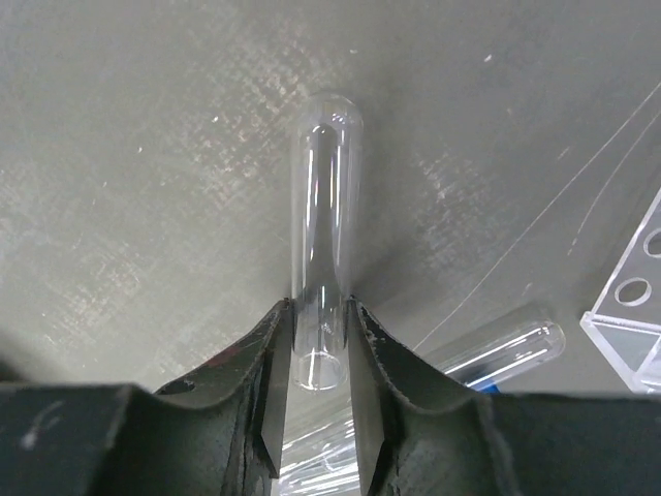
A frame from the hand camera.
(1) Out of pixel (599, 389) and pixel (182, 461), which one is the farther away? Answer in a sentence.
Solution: Pixel (599, 389) is farther.
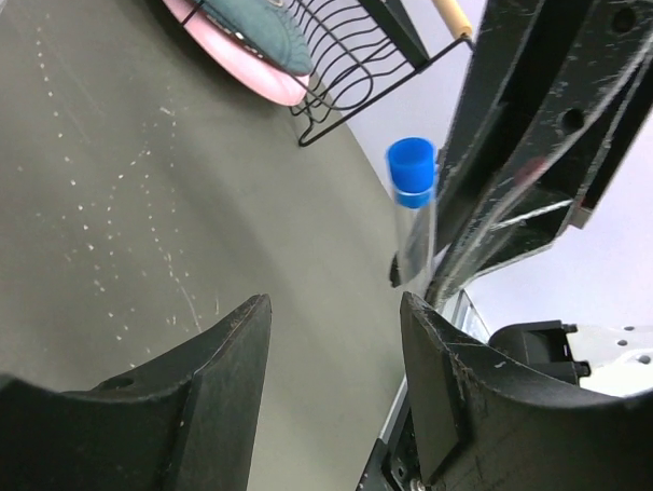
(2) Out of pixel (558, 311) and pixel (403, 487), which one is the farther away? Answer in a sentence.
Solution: Pixel (558, 311) is farther.
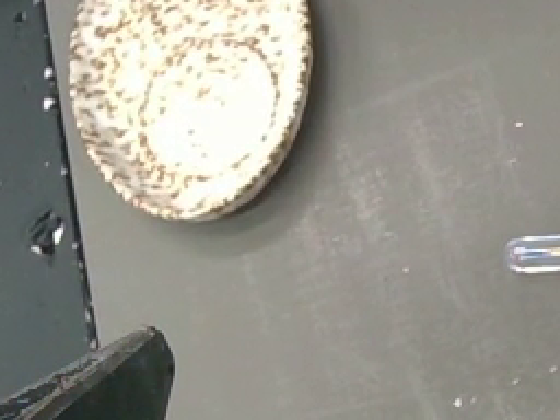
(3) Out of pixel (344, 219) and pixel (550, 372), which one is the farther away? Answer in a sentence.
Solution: Pixel (344, 219) is farther.
